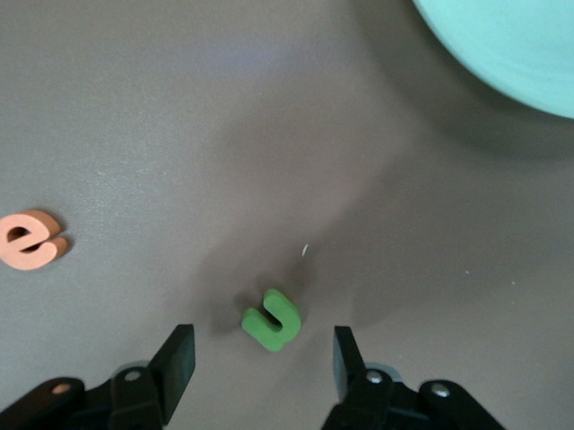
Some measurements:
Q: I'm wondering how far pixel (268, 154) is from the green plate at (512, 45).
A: 11.3cm.
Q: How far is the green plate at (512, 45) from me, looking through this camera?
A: 14.5cm.
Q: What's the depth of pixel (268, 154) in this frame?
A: 15.5cm.
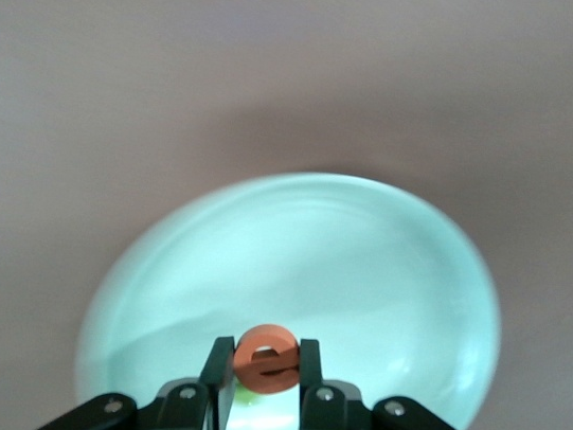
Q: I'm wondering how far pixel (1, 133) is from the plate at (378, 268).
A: 17.9cm.
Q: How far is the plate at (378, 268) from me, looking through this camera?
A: 20.6cm.
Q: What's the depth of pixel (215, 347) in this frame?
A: 15.0cm.
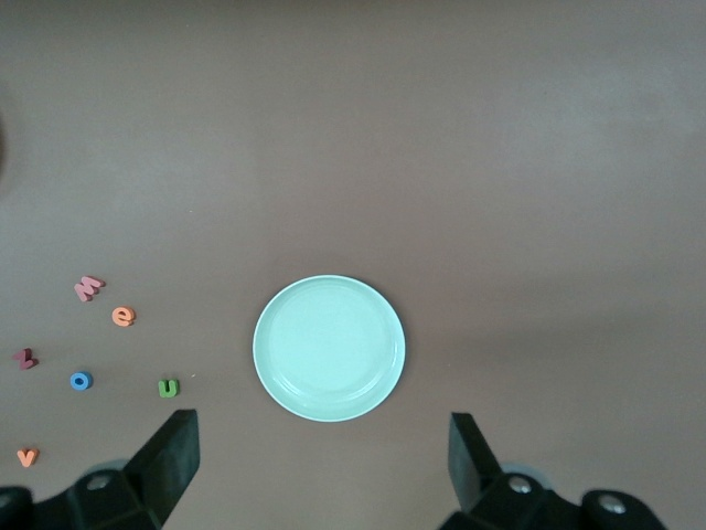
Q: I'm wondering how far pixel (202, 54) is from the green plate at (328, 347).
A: 40.5cm.
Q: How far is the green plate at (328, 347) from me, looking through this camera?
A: 57.4cm.
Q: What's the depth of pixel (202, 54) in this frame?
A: 52.7cm.
